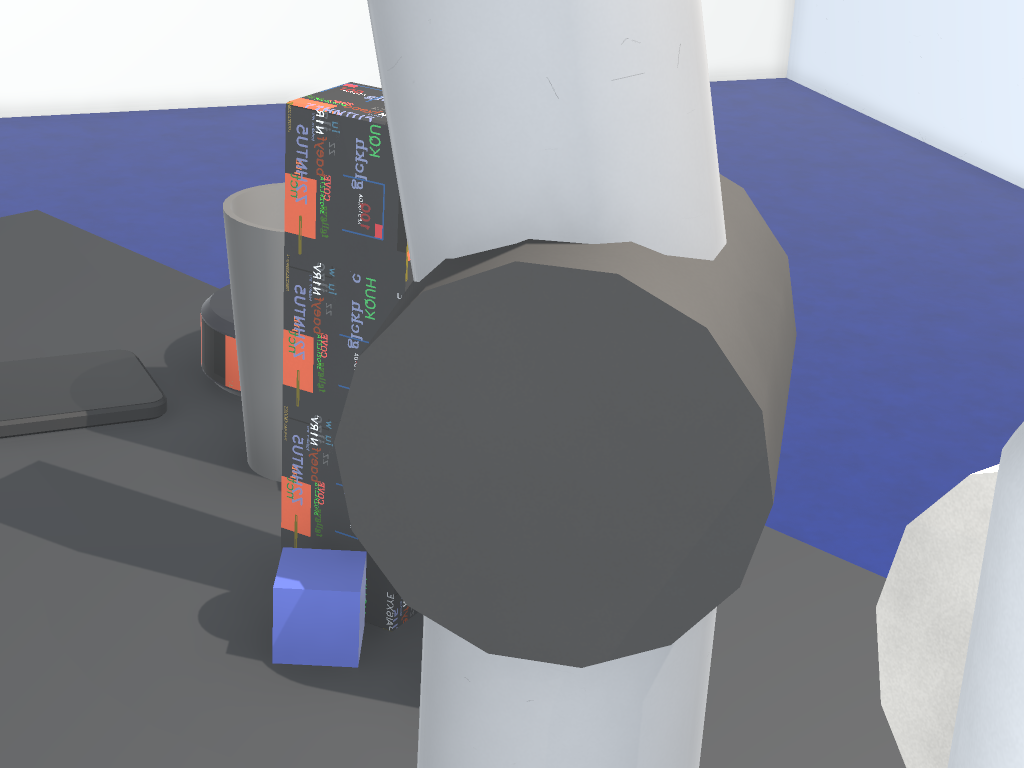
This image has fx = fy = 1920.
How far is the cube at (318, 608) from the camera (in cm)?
68.5
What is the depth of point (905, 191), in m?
3.763
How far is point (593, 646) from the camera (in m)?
0.408
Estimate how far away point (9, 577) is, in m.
0.715
